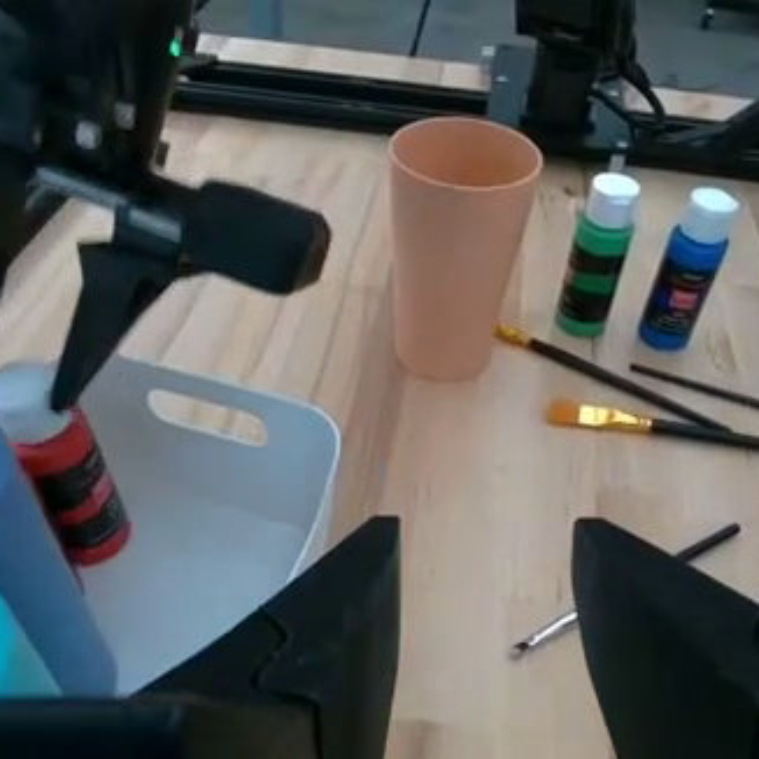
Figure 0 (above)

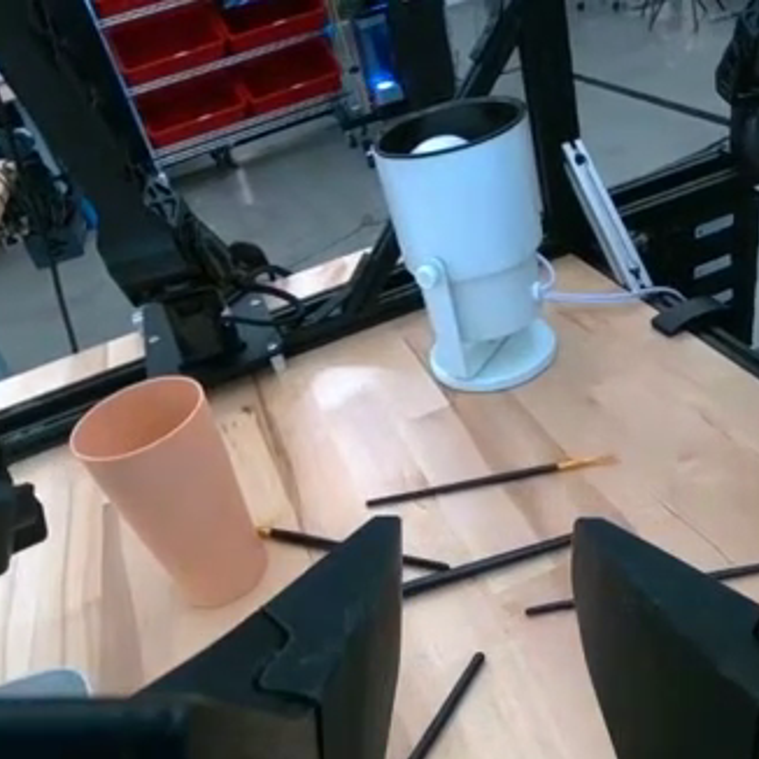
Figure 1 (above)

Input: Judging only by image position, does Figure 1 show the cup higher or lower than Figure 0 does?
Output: lower
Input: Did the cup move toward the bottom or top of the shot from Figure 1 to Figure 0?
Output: top
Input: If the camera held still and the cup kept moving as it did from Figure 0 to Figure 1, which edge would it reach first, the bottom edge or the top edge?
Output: the bottom edge
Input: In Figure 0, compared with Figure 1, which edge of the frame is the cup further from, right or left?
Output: left
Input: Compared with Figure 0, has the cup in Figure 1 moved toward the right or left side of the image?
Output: left
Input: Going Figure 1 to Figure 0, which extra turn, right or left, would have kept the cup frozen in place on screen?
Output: right
